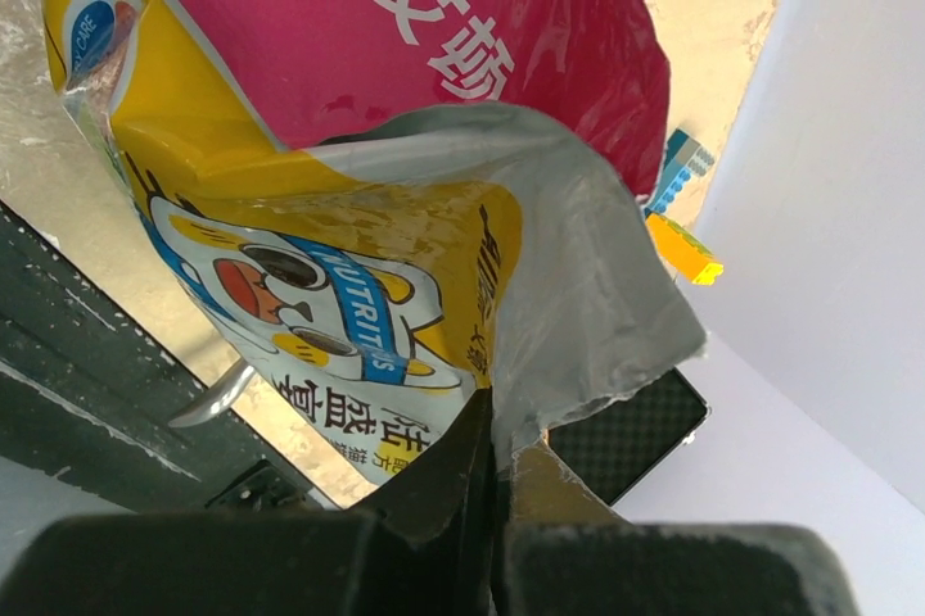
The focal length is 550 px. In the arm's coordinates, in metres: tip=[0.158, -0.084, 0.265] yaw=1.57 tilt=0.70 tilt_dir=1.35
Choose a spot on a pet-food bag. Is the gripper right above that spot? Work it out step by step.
Pet-food bag: at (383, 157)
Going straight down, the gripper lands at: (431, 322)
Error right in the picture ≈ 0.000 m
Error up in the picture ≈ 0.059 m
Picture right, in the arm's axes = (cos(yaw), sin(yaw)) = (cos(1.57), sin(1.57)) = (0.001, 1.000)
Picture up, in the arm's axes = (-sin(yaw), cos(yaw)) = (-1.000, 0.001)
Move = error right · picture right + error up · picture up = 0.000 · (0.001, 1.000) + 0.059 · (-1.000, 0.001) = (-0.059, 0.000) m
New position = tip + move = (0.158, -0.084) + (-0.059, 0.000) = (0.099, -0.084) m
Distance to move = √((-0.059)² + 0.000²) = 0.059 m
Lined up (within 0.02 m)? 0.059 ≥ 0.02, so no
